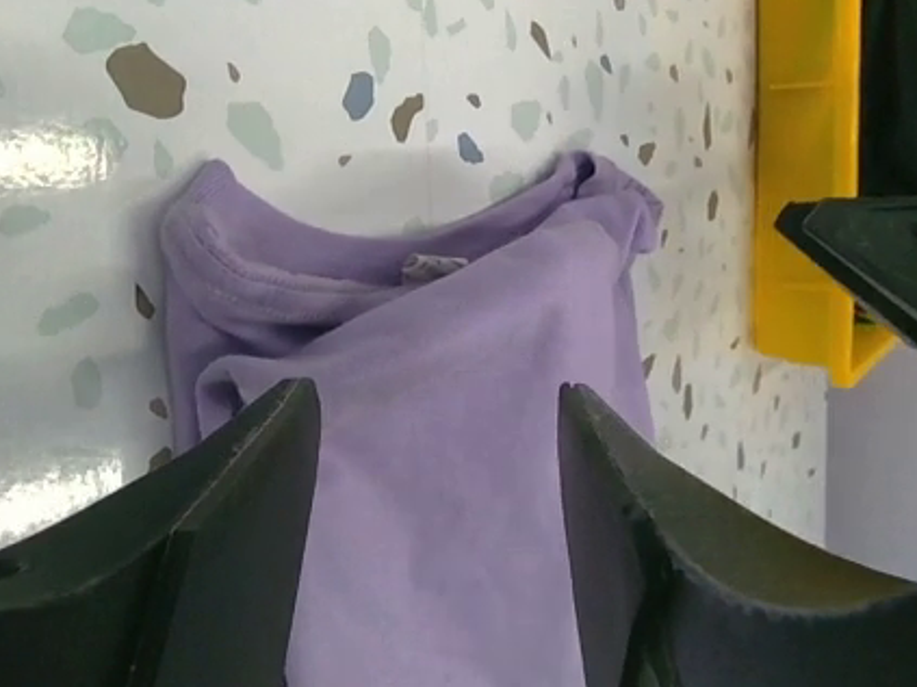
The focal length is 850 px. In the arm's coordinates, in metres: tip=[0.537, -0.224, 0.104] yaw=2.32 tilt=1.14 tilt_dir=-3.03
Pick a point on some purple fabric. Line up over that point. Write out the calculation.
Purple fabric: pixel (432, 640)
Going straight down, the gripper lands at: (148, 350)
Error right in the picture ≈ 0.075 m
Error up in the picture ≈ -0.091 m
Picture right, in the arm's axes = (cos(yaw), sin(yaw)) = (cos(2.32), sin(2.32)) = (-0.681, 0.732)
Picture up, in the arm's axes = (-sin(yaw), cos(yaw)) = (-0.732, -0.681)
Move = error right × picture right + error up × picture up = 0.075 × (-0.681, 0.732) + (-0.091) × (-0.732, -0.681) = (0.016, 0.117) m
Target = tip + move = (0.537, -0.224) + (0.016, 0.117) = (0.553, -0.107) m
Distance to move = √(0.016² + 0.117²) = 0.118 m
Already lined up (within 0.02 m)? 0.118 ≥ 0.02, so no
